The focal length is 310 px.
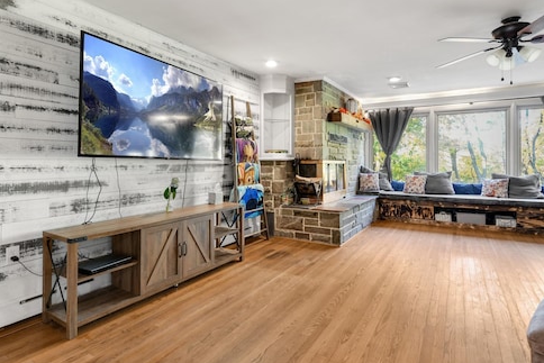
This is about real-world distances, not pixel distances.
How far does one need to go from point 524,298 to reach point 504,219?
2969 mm

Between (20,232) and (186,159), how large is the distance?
147 centimetres

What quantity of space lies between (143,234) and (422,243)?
3643 millimetres

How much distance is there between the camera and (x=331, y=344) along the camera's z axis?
6.47 ft

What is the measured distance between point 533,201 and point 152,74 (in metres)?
5.72

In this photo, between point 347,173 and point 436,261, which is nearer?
point 436,261

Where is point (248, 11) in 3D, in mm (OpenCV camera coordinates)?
(-196, -1502, 2649)

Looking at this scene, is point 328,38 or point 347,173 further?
point 347,173

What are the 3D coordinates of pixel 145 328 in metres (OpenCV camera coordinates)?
(-0.86, 1.01, 2.22)

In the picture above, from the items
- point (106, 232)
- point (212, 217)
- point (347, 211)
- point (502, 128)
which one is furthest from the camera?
point (502, 128)

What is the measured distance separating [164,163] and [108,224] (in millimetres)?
947

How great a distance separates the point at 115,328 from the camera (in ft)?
7.33

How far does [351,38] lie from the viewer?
3.23 metres

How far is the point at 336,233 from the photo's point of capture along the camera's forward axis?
419cm

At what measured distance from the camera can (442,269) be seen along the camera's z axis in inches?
128

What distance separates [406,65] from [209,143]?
9.60ft

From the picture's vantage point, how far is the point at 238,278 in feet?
10.1

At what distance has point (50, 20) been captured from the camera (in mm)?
2361

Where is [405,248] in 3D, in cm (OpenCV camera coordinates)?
(177, 88, 402)

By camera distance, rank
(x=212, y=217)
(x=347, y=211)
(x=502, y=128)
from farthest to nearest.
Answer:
(x=502, y=128) → (x=347, y=211) → (x=212, y=217)

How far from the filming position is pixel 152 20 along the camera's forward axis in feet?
9.41

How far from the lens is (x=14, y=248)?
7.42 ft

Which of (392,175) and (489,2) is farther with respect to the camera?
(392,175)
